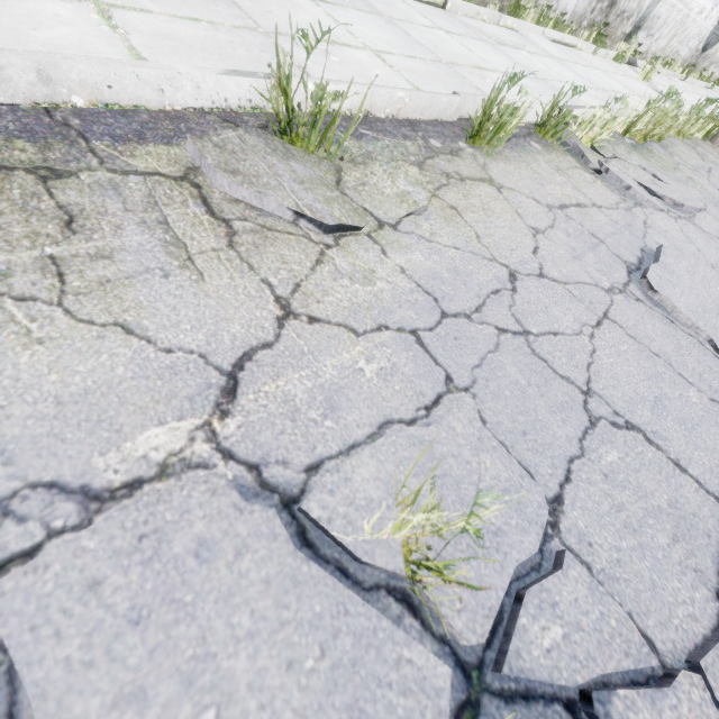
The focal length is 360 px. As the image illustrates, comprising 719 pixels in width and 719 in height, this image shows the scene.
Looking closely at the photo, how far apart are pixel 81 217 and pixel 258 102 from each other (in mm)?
1140

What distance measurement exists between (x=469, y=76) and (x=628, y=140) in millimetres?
2198

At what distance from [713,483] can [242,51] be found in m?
3.21

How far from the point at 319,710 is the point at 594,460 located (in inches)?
42.5

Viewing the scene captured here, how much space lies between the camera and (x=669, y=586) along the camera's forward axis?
3.37ft

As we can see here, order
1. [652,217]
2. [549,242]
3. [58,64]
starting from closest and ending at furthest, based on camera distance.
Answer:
[58,64], [549,242], [652,217]

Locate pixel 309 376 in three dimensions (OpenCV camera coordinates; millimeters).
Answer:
(-145, 51, 1044)

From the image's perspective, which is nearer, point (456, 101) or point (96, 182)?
point (96, 182)

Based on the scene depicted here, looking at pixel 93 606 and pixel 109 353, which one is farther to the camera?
pixel 109 353

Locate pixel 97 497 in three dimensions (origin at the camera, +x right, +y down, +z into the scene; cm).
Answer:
(-53, 28, 73)

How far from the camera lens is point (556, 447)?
1191 millimetres

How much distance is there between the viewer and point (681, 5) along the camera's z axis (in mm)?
10172

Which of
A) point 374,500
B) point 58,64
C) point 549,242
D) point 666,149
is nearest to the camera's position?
point 374,500

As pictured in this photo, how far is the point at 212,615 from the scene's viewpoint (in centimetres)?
65

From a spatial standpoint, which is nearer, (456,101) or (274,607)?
(274,607)

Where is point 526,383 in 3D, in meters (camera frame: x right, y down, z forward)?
(0.61, 0.09, 1.32)

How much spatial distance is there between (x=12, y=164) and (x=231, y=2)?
2.47 meters

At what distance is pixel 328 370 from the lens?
108 centimetres

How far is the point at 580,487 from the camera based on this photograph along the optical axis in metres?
1.13

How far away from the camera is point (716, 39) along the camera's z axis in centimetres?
1328

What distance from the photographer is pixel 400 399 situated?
1102 millimetres

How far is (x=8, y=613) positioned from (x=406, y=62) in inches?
161

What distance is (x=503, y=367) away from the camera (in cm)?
133
